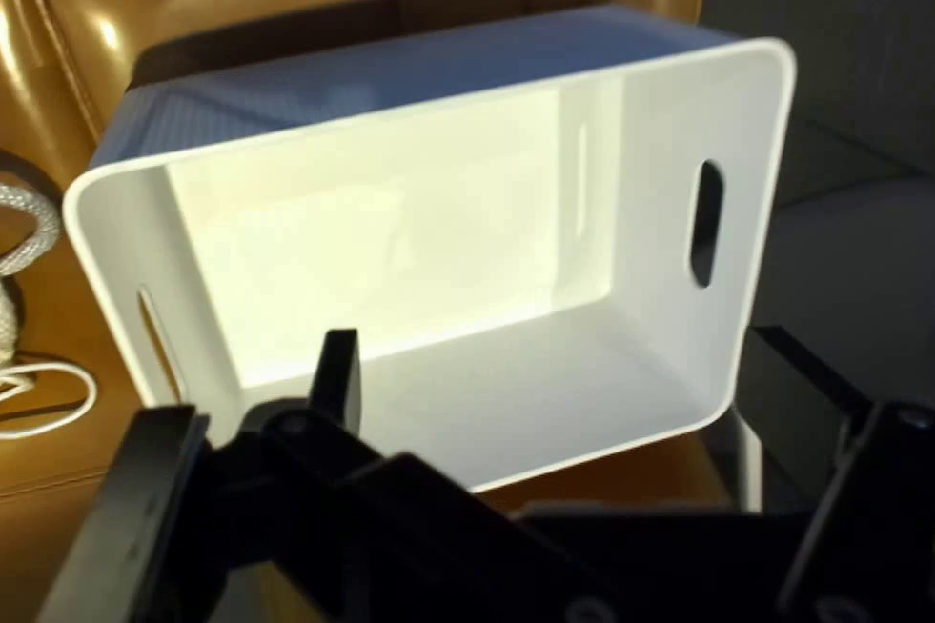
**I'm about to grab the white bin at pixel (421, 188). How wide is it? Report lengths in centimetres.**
I'd say 37.6 centimetres.

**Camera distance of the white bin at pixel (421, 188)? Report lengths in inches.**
Maybe 20.8 inches.

